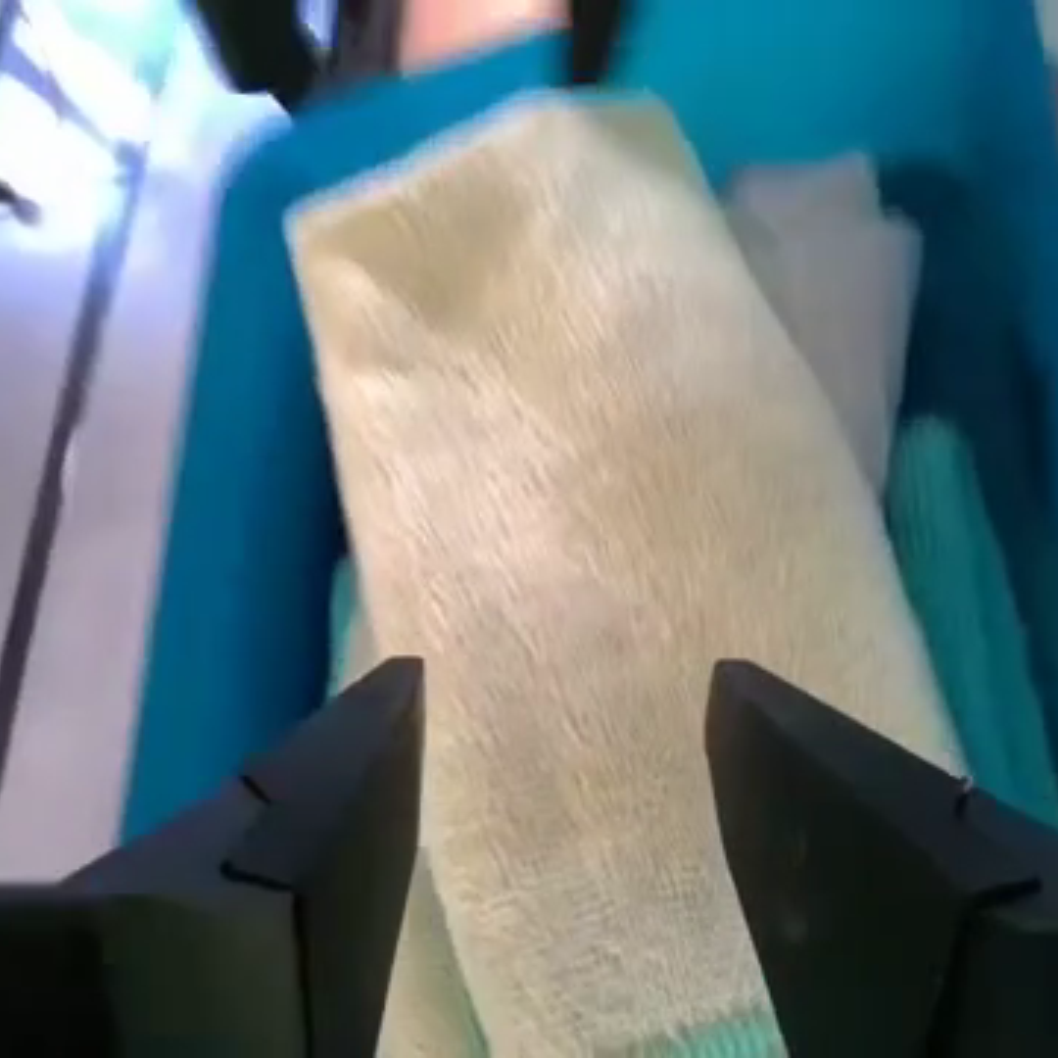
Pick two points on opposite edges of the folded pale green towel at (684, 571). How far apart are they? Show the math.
Physical span ~ 9.9 cm
Endpoints: (355, 608), (890, 549)
Span in pixels = sqrt((890 - 355)**2 + (608 - 549)**2) = 538 px
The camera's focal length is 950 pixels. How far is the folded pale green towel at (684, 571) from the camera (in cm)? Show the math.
Distance = focal length * physical span / span in pixels = 950 * 9.9 / 538 = 17.5 cm
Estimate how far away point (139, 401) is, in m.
1.718
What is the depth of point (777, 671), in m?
0.154
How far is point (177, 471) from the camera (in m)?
0.219
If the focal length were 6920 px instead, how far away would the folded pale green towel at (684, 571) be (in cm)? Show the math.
Distance = focal length * physical span / span in pixels = 6920 * 9.9 / 538 = 127.3 cm
